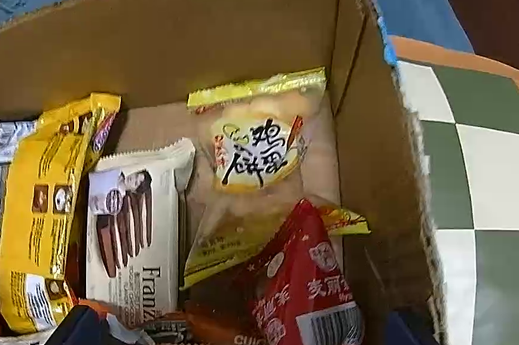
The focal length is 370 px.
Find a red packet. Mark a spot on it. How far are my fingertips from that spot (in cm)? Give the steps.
Where the fingertips would meet: at (243, 307), depth ≈ 12.9 cm
Red packet: at (298, 292), depth ≈ 12.6 cm
Forward = object depth - fingertip depth = 12.6 - 12.9 = -0.3 cm
Right of the fingertips ≈ 1.9 cm
Down from the fingertips ≈ -0.6 cm
Distance = √(forward² + right² + down²) = √((-0.3)² + 1.9² + (-0.6)²) = 2.0 cm
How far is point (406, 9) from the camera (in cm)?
56.3
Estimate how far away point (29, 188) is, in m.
0.197
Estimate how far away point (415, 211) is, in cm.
10.6
